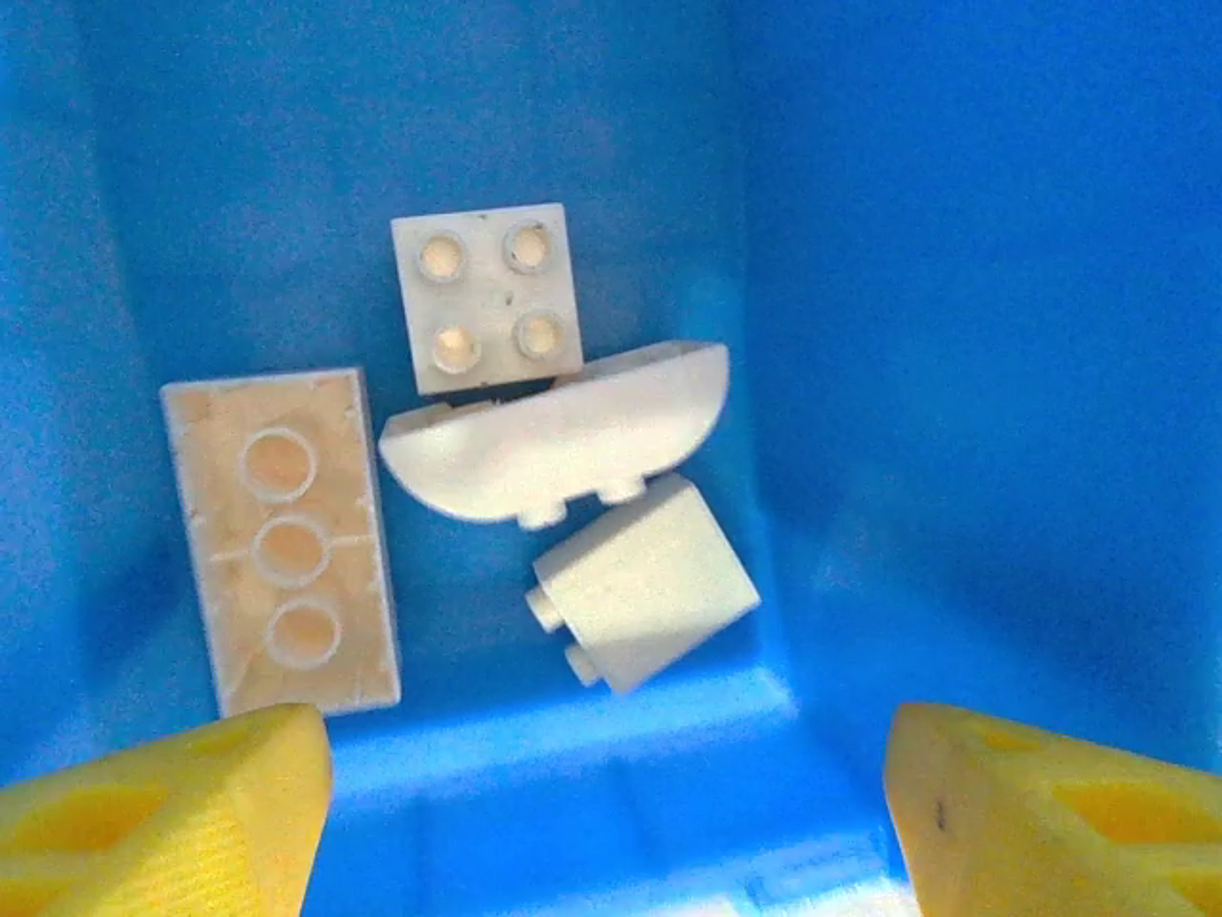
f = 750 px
(1) For the blue bin seen at (940, 214) to end up horizontally centred in the image, which way sideways does it need to move? Return JSON.
Solution: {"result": "left"}
(2) The small white square brick seen at (485, 276) is fixed in place; which horizontal direction should the blue bin seen at (940, 214) be shifted to reach it? Return JSON.
Solution: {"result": "left"}
(3) Is the gripper opening of 0.02 m wide enough to fit around the small white square brick seen at (485, 276)? Return JSON.
Solution: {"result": false}
